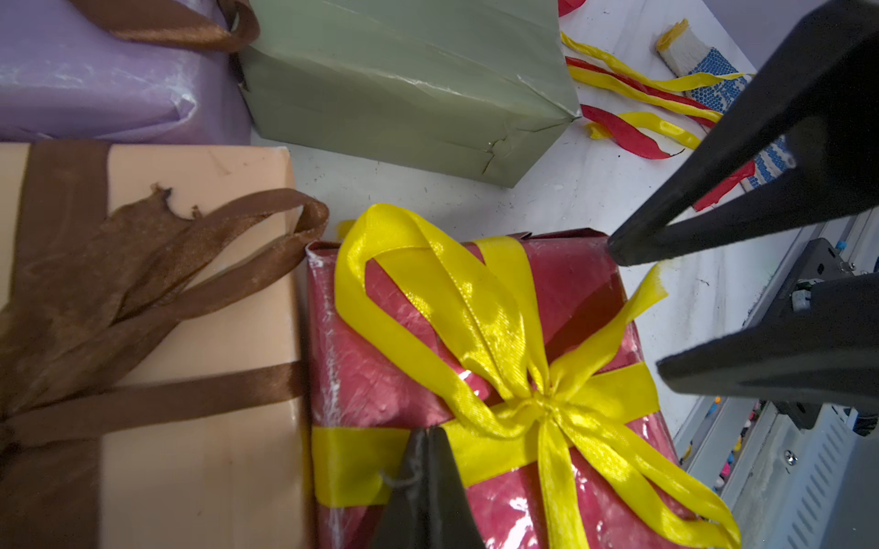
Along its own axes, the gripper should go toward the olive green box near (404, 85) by 1.3 cm left and 9.5 cm up.
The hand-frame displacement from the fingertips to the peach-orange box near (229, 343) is 6.4 cm left, 2.5 cm up and 1.5 cm forward.
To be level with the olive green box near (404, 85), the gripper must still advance 10.6 cm.
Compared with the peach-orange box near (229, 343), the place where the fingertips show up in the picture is lower.
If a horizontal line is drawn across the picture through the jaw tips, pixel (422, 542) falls below it.
